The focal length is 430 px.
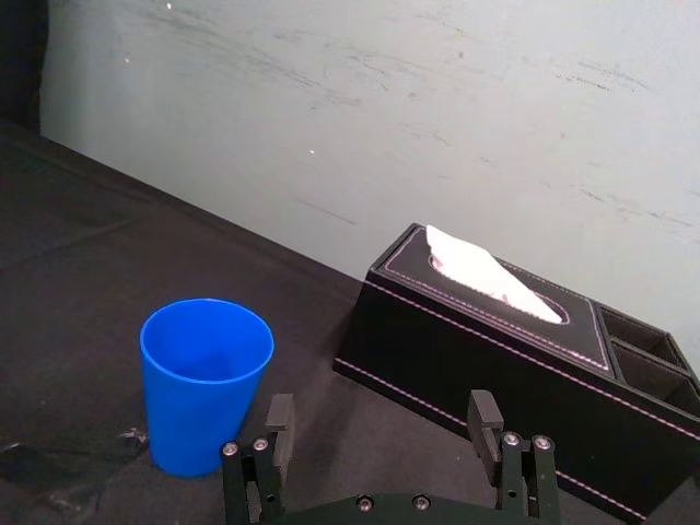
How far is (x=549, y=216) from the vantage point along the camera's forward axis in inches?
24.52

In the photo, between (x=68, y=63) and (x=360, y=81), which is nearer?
(x=360, y=81)

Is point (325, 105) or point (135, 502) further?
point (325, 105)

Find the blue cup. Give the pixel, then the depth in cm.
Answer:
(206, 383), 18.6 cm

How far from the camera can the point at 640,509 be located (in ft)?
0.94

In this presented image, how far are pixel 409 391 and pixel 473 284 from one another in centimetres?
9.2

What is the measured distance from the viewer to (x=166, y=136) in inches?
31.79

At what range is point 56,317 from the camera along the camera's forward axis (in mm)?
300

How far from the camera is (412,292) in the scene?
290 mm

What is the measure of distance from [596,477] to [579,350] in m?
0.09

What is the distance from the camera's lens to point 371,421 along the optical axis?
0.31 meters

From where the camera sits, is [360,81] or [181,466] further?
[360,81]

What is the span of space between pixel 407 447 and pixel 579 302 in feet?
0.61

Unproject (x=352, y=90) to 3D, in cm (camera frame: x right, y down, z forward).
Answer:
(-0.2, -27.5, 65.8)

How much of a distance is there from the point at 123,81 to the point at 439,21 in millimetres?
590

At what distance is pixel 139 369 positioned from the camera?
28.5 centimetres

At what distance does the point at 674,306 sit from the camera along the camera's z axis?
611 mm

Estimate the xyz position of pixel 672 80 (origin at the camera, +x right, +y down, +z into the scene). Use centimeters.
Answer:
(38.6, -23.0, 51.9)
